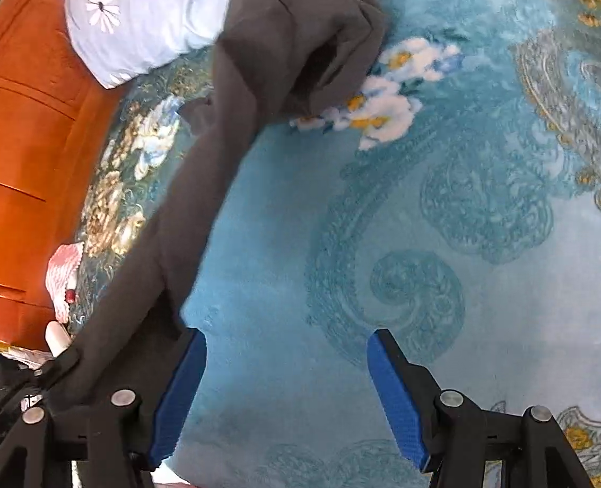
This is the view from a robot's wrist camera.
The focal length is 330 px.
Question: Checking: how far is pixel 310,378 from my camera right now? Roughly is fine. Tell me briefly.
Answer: Roughly 0.30 metres.

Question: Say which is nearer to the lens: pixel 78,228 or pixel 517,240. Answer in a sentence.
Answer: Pixel 517,240 is in front.

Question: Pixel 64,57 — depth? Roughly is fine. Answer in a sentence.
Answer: The camera is 0.69 metres from pixel 64,57.

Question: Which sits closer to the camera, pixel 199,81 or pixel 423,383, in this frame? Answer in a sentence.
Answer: Pixel 423,383 is nearer the lens.

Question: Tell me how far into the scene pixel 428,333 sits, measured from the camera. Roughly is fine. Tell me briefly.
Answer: Approximately 0.24 metres.

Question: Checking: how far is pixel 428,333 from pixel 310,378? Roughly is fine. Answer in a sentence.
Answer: It's about 0.12 metres.

